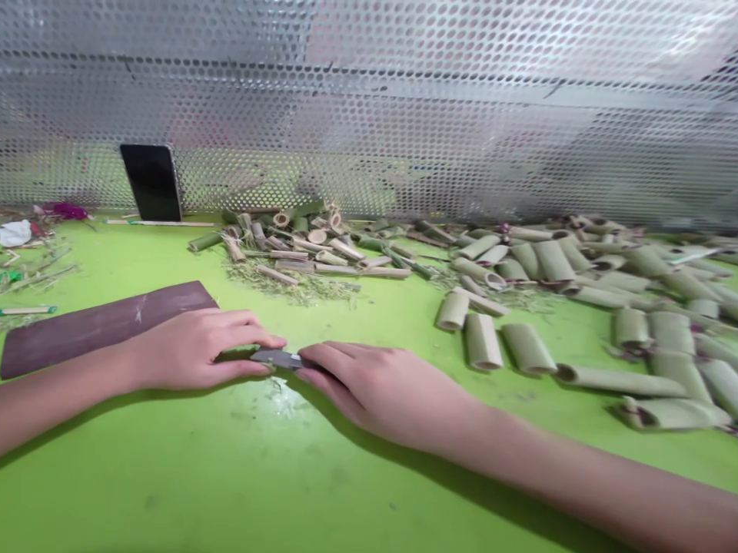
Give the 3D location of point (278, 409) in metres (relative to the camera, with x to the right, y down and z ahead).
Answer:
(-0.073, 0.157, 0.209)

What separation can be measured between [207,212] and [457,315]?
44.3 cm

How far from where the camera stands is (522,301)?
0.476 metres

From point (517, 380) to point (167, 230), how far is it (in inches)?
20.94

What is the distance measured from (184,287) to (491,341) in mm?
361

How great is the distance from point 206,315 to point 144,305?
0.114 metres

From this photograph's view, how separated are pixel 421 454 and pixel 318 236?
0.322 metres

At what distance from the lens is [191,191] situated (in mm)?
435

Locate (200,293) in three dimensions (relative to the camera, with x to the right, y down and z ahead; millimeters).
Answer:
(-201, 31, 263)

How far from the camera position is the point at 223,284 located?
29.2cm

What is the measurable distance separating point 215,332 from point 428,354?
0.787 feet

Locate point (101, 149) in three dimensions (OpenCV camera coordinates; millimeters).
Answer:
(-587, -413, 366)

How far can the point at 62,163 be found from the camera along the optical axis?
1.139 ft

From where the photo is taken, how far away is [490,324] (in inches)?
14.93

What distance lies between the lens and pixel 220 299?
269 mm

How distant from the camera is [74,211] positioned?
25.2 centimetres

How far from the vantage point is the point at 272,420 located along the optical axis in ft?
0.657

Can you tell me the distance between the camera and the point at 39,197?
0.368 meters
